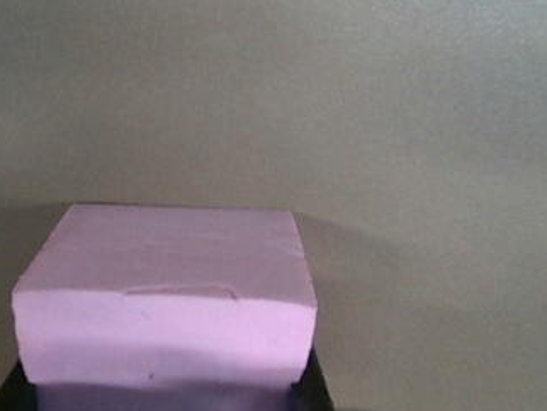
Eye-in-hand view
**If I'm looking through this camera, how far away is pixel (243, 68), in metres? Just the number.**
0.175

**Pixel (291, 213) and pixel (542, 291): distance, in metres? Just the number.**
0.076

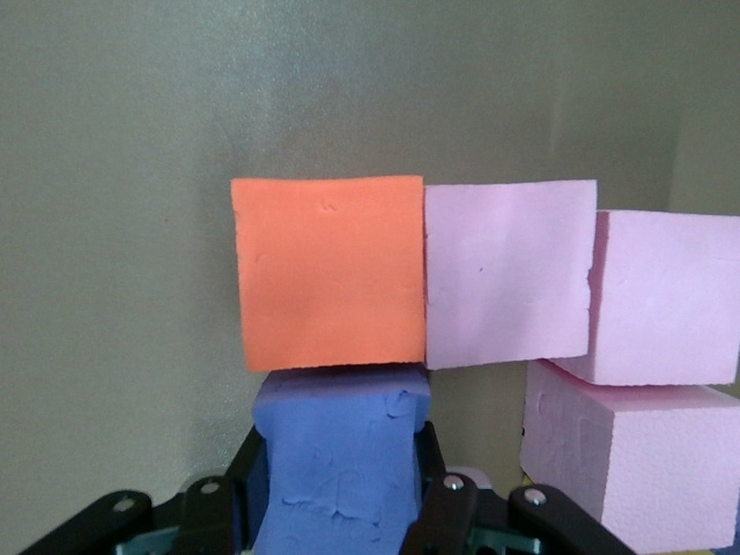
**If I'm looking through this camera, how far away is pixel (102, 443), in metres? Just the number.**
0.200

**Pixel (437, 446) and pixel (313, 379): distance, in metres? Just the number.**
0.048

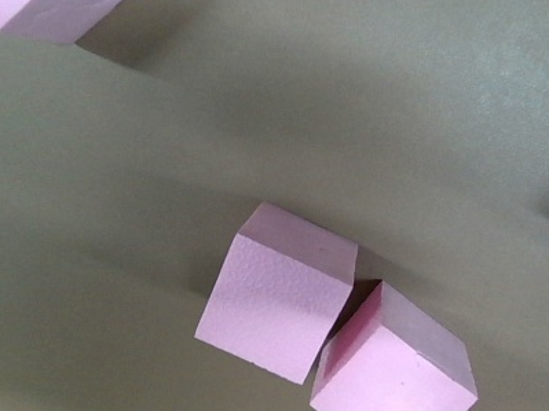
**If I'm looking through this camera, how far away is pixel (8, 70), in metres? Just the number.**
0.324

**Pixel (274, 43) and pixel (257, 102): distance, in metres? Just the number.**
0.032

